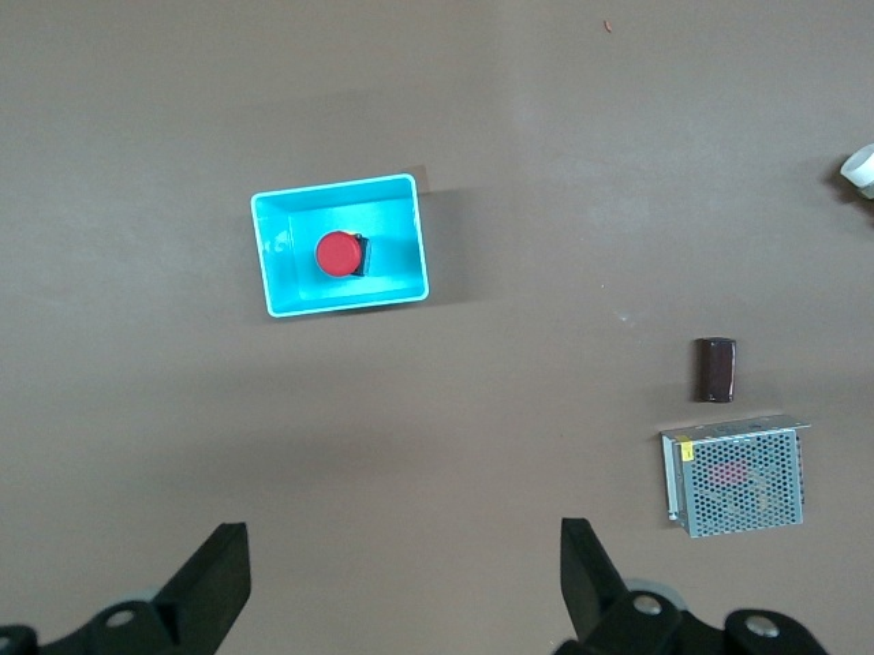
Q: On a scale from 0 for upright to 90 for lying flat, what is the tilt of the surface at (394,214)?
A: 86°.
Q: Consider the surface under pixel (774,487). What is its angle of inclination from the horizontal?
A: 1°.
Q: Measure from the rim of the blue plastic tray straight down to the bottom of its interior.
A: 71 mm.
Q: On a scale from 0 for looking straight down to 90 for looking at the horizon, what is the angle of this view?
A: 7°.
